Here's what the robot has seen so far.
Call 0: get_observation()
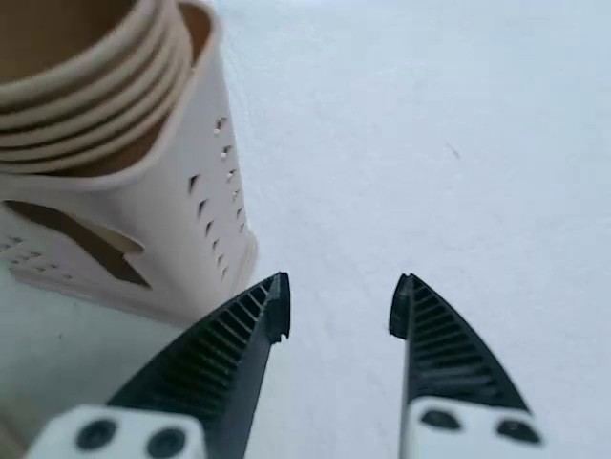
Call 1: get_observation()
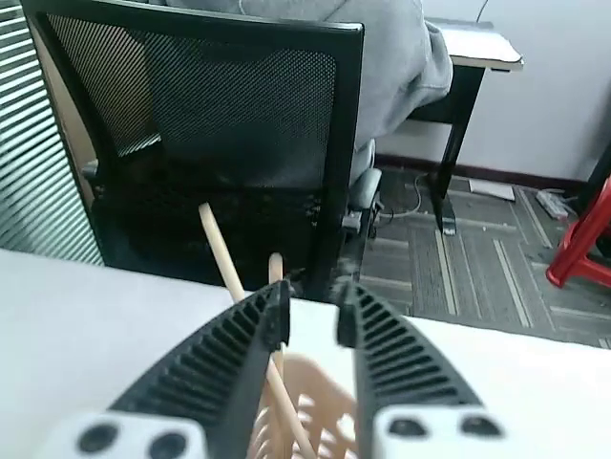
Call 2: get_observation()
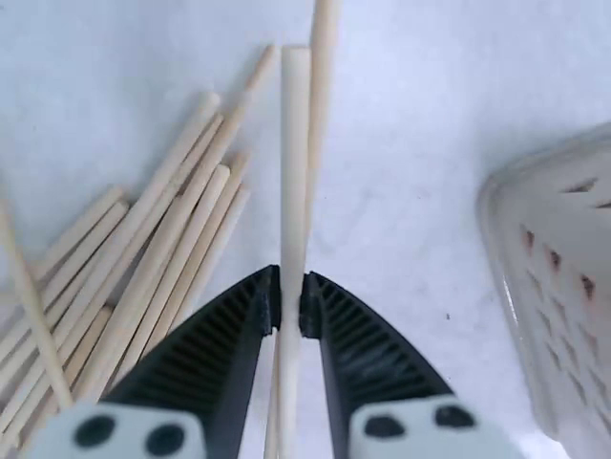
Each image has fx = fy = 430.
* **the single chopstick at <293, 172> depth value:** 4.7 inches
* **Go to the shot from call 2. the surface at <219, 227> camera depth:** 6.9 inches
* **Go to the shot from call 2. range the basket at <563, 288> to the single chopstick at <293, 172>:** 3.4 inches
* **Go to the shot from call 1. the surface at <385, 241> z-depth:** 67.5 inches
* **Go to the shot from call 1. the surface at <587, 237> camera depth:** 56.3 inches
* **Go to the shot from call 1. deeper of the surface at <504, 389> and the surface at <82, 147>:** the surface at <82, 147>
